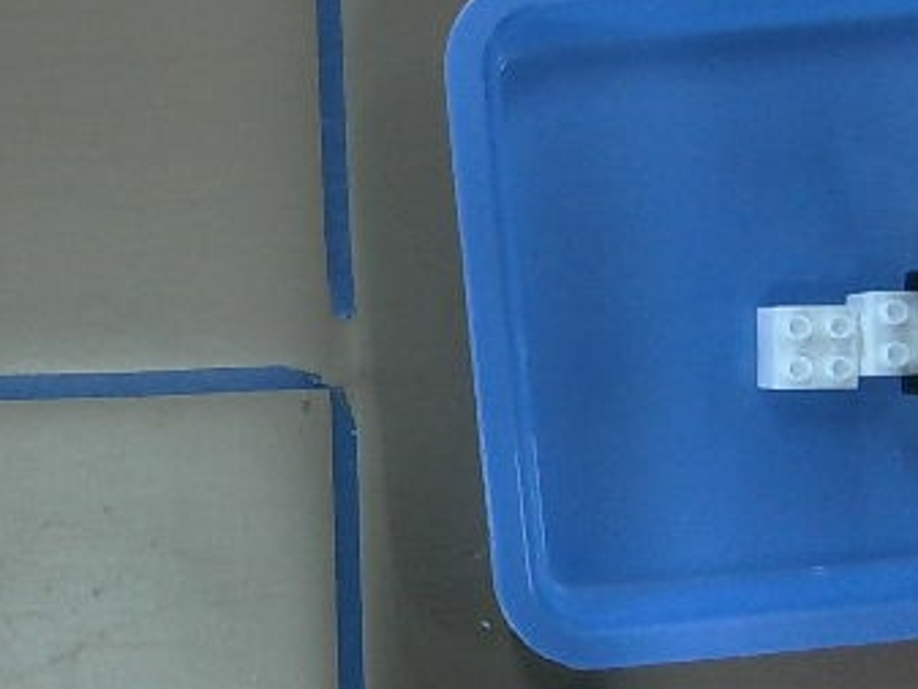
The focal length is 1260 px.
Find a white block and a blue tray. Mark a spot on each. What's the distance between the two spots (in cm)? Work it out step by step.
White block: at (810, 352), depth ~ 48.7 cm
Blue tray: at (701, 137), depth ~ 50.6 cm
Offset in the image plane ~ 9.3 cm
Depth offset = 50.6 - 48.7 = 1.9 cm
Distance = sqrt(offset in the image plane**2 + depth offset**2) = sqrt(9.3**2 + 1.9**2) = 9.5 cm
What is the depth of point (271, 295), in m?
0.511
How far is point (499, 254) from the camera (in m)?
0.478
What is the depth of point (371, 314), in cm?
51.0
